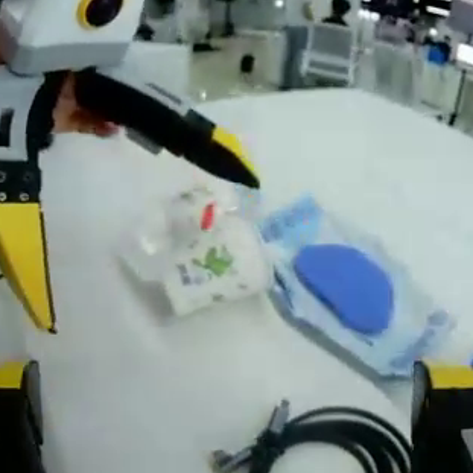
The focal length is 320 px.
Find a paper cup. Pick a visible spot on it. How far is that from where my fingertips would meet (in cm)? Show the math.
Where the fingertips would meet: pixel (251, 356), depth ≈ 12.8 cm
Paper cup: pixel (222, 268), depth ≈ 24.2 cm
Ahead = object depth - fingertip depth = 24.2 - 12.8 = 11.4 cm
Right of the fingertips ≈ -1.2 cm
Down from the fingertips ≈ -2.3 cm
Distance = sqrt(ahead^2 + right^2 + down^2) = sqrt(11.4^2 + (-1.2)^2 + (-2.3)^2) = 11.7 cm
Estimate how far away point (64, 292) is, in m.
0.277
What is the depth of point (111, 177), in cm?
45.9
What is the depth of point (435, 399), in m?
0.068
